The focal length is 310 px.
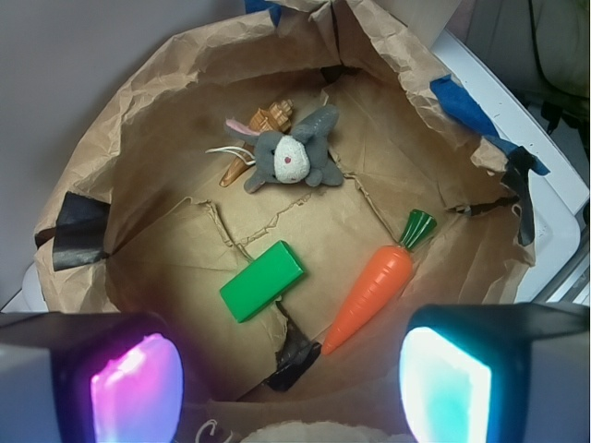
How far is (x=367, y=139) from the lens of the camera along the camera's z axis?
0.837ft

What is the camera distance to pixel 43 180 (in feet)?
0.66

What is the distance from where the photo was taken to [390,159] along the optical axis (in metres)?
0.25

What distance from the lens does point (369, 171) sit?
25.2 cm

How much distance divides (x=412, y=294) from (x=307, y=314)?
0.267 feet

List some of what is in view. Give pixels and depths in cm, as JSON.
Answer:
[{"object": "glossy orange plastic carrot", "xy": [373, 288], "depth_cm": 22.0}, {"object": "soft grey plush rabbit", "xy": [294, 158], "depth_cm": 20.4}, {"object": "ridged tan ice-cream-cone toy", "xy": [271, 116], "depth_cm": 23.5}, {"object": "bag-like nest", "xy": [149, 121], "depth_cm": 18.6}]

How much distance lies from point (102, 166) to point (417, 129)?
0.749ft

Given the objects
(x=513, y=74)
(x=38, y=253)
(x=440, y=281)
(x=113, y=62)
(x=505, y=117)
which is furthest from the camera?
(x=513, y=74)

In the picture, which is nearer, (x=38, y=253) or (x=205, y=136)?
(x=38, y=253)

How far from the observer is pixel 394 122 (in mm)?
250

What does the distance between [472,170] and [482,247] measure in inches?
2.23

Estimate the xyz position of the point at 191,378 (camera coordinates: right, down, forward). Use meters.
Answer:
(-0.069, 0.118, 0.230)

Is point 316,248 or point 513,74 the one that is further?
point 513,74

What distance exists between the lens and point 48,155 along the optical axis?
192mm

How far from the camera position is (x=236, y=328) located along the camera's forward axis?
23.7 centimetres

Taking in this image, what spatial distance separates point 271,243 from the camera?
24.6 cm

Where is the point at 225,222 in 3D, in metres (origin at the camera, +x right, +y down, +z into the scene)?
(-0.046, -0.002, 0.251)

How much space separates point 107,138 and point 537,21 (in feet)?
1.58
